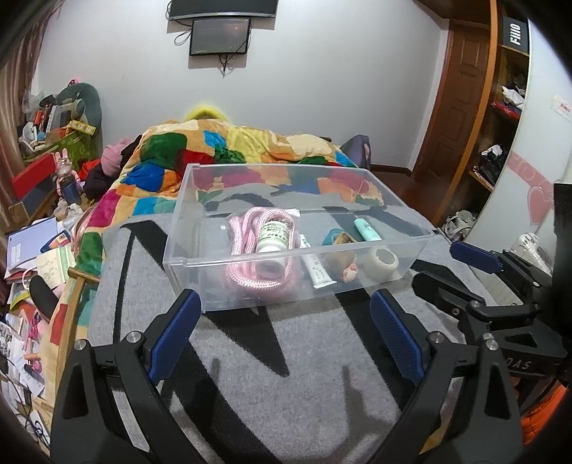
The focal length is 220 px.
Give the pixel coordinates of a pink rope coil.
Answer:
(250,275)

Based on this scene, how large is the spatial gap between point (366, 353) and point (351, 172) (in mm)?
244

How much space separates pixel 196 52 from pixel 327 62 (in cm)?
98.9

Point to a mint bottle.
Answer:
(366, 228)

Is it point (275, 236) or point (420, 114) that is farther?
point (420, 114)

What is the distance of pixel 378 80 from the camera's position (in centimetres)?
149.9

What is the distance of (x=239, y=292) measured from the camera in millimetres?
169

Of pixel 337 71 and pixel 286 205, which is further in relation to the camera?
pixel 337 71

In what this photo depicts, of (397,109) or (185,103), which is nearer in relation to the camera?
(185,103)

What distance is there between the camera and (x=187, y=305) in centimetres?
9.2

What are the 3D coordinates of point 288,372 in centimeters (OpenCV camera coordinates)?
(0.2, 11.3, 14.9)

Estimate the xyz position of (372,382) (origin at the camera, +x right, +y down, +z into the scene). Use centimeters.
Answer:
(7.4, 13.0, 14.3)

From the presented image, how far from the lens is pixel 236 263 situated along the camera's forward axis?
5.68 inches

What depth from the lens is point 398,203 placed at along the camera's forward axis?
0.821ft

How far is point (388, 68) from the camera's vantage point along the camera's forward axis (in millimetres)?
1418

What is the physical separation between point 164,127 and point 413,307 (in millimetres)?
881

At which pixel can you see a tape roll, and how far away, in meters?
(383, 261), 0.200 meters

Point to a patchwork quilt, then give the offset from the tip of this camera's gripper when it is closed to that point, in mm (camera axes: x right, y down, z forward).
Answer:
(222, 150), offset (-227, -321, 593)

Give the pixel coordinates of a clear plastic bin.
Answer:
(186, 214)

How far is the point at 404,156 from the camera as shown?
215.9 cm

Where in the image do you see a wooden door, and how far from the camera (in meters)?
(454, 107), 1.412 meters

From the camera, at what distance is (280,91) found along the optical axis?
1435 millimetres

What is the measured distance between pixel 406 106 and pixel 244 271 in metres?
2.385
